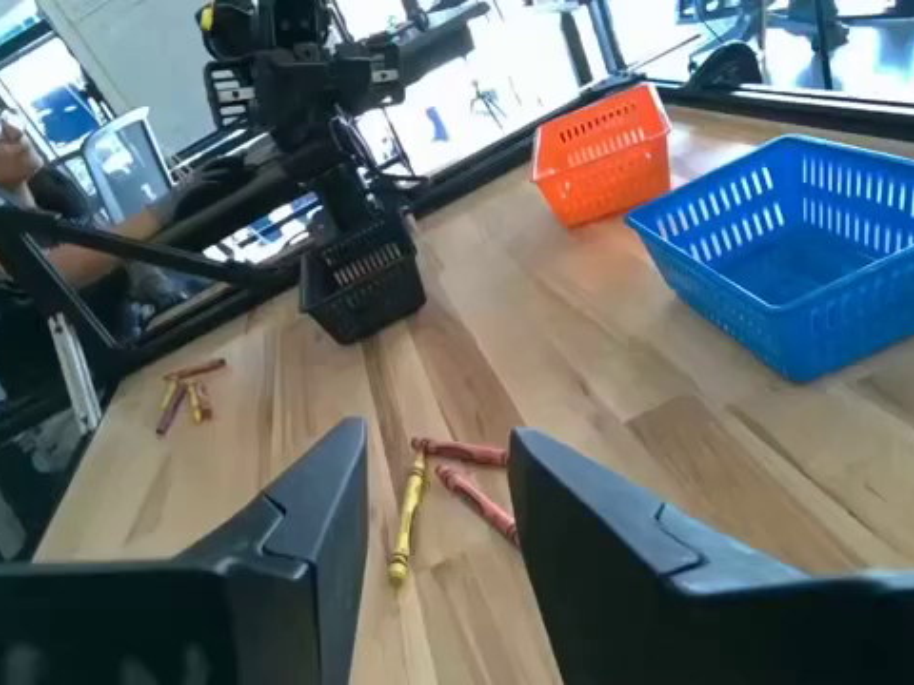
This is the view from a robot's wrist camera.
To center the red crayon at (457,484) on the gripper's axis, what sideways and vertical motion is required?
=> 22 millimeters right / 135 millimeters down.
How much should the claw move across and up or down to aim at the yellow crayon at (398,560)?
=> 10 millimeters left / 158 millimeters down.
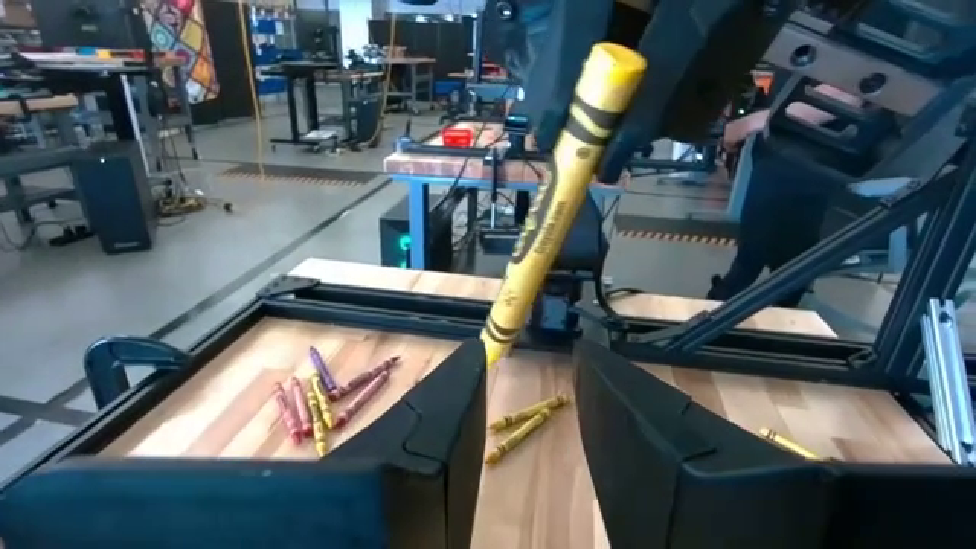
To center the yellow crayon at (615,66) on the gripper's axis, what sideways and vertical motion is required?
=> 10 millimeters right / 60 millimeters up.
